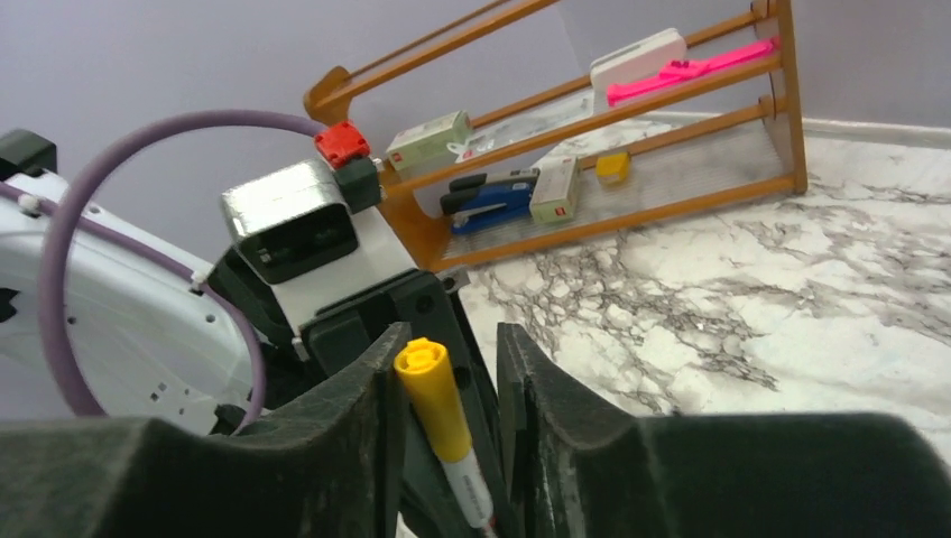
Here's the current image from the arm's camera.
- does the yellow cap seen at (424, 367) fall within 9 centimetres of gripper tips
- Yep
